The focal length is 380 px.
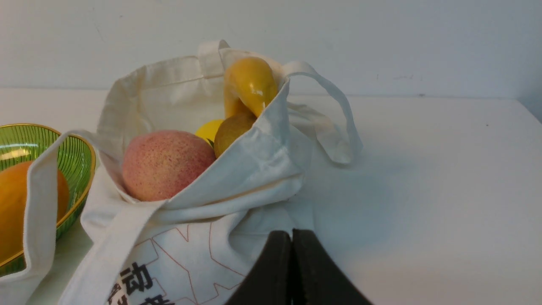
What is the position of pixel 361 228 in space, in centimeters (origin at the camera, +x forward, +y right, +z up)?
(35.0, 7.5, -6.3)

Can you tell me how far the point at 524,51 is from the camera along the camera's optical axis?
517 mm

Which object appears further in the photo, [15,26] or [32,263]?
[15,26]

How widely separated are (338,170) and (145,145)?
21.1 centimetres

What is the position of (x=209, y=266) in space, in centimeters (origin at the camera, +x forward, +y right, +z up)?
(24.1, -4.4, -6.7)

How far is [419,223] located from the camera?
1.157ft

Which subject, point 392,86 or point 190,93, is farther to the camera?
point 392,86

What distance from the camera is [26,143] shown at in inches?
16.66

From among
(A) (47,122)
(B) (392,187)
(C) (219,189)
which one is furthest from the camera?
(A) (47,122)

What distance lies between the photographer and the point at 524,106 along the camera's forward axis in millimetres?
563

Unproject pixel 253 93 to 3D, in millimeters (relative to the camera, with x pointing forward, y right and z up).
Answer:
(292, -20, 50)

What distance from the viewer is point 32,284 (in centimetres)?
27.4

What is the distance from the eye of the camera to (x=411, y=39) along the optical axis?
0.52 metres

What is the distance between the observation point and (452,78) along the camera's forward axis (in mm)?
549

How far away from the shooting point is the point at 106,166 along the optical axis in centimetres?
30.6

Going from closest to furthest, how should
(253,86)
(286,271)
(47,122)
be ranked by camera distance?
1. (286,271)
2. (253,86)
3. (47,122)

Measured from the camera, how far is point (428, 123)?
500mm

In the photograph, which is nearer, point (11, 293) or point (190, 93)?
point (11, 293)

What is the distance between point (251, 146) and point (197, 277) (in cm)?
8.9

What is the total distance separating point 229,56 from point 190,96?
2.63 inches

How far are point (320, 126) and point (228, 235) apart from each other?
0.26m

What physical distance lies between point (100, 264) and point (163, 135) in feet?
0.36

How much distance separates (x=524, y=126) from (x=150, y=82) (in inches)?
17.90
